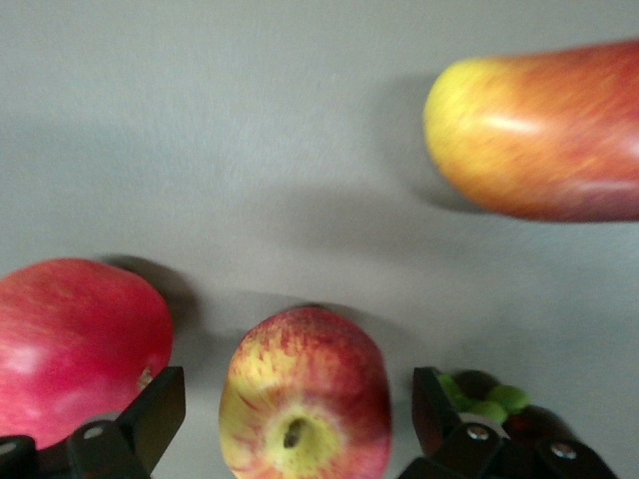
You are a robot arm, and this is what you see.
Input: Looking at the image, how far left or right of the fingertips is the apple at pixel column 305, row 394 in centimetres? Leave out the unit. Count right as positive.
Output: +0.4
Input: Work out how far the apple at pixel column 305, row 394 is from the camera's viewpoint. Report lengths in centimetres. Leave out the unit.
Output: 13.2
